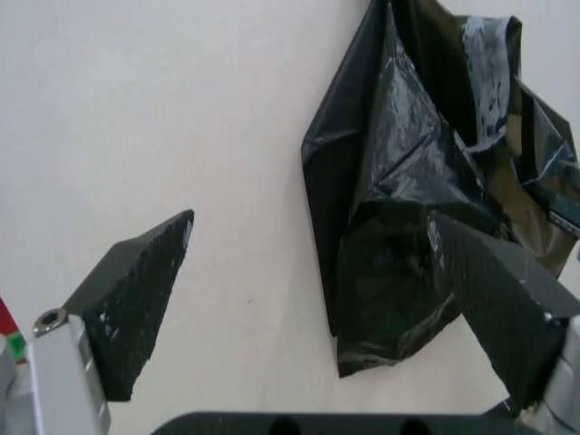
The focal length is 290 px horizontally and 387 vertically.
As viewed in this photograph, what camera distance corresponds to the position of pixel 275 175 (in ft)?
1.306

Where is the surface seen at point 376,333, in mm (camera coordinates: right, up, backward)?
(135, -131, -452)

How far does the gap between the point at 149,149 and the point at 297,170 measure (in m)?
0.187

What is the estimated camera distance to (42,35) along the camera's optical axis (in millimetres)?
290

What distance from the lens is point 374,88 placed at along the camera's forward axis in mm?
367

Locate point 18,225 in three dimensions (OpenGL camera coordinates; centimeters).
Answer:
(-30.3, -0.5, -32.5)

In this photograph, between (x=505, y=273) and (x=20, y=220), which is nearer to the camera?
(x=505, y=273)

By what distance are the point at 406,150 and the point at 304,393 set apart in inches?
13.75

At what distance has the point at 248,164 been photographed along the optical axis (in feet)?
1.260

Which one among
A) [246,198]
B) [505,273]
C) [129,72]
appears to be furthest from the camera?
[246,198]

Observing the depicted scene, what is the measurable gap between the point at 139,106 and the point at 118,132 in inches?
1.29

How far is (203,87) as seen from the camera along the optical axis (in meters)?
0.346

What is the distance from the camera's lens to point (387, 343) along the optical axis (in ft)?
1.514

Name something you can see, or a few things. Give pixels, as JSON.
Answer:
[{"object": "bag", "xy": [426, 181]}]

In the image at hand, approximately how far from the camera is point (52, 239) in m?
0.338

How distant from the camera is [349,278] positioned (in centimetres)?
42.1

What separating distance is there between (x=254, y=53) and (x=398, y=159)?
0.642 ft

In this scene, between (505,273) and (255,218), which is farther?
(255,218)
